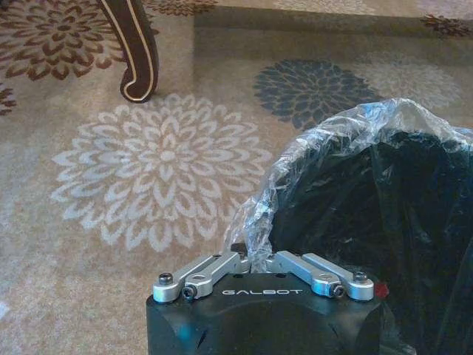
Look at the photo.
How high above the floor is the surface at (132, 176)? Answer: around 0.0 cm
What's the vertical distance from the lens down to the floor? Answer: around 47.6 cm
